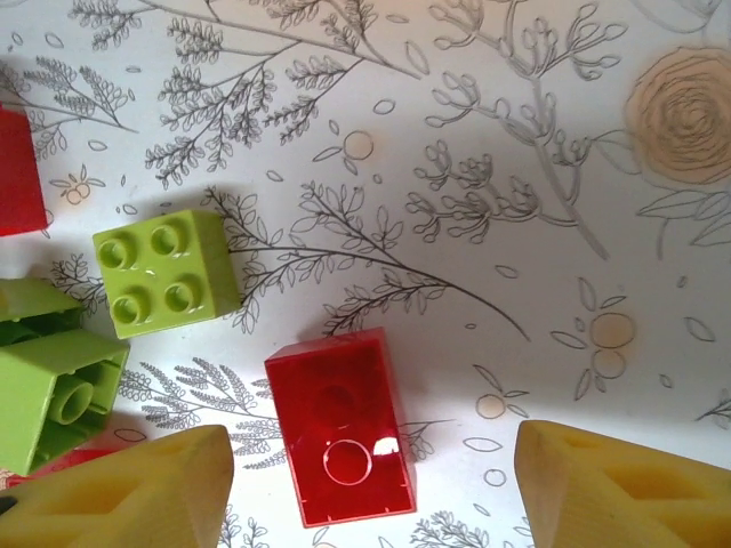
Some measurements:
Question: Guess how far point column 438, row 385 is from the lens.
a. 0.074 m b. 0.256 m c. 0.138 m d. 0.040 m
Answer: c. 0.138 m

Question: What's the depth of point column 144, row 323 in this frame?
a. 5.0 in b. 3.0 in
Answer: a. 5.0 in

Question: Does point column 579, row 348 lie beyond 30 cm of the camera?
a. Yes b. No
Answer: b. No

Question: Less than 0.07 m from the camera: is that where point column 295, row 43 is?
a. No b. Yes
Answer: a. No

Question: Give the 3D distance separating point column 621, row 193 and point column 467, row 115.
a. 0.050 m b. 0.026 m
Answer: a. 0.050 m

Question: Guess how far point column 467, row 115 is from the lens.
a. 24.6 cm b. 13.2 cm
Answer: b. 13.2 cm

